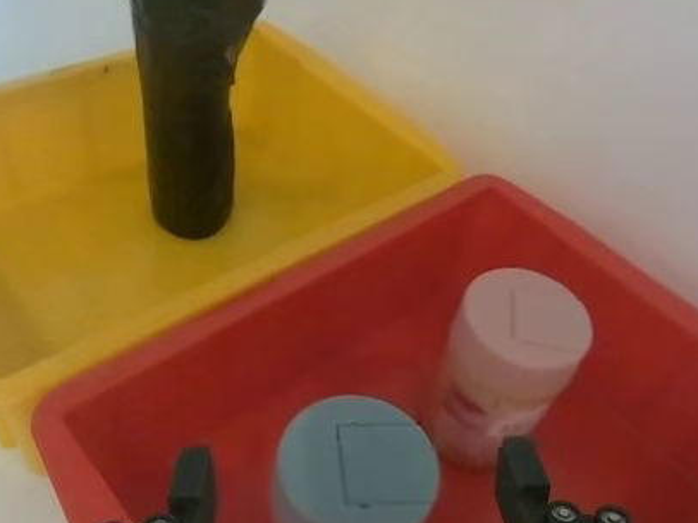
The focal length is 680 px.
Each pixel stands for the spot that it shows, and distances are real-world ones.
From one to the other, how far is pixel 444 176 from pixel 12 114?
217mm

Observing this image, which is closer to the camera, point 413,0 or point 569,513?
point 569,513

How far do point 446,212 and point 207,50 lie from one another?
127 mm

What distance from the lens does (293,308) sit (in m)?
0.28

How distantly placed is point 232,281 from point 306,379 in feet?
0.24

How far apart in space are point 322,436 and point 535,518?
0.08 metres

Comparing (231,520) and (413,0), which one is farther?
(413,0)

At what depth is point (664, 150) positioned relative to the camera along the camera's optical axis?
325mm

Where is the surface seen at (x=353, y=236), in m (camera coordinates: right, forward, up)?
(0.002, 0.295, 0.010)

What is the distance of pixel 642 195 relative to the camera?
0.34 m

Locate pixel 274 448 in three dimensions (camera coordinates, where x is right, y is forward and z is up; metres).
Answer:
(-0.033, 0.288, -0.081)

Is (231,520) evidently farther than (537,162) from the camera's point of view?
No

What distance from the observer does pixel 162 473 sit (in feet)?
0.89

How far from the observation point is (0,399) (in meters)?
0.22

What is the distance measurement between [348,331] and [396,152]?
10.3 centimetres

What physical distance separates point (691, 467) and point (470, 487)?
0.344 ft

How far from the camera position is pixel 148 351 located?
0.778ft

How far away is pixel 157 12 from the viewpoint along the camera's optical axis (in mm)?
271

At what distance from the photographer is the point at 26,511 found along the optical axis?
0.26 metres

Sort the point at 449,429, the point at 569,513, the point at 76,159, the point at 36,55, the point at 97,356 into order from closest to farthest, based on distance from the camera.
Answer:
the point at 569,513, the point at 97,356, the point at 449,429, the point at 76,159, the point at 36,55

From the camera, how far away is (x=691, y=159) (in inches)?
12.47

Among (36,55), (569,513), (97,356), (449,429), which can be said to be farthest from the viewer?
(36,55)

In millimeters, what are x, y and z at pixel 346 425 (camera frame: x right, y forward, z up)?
(-1, 209, -52)
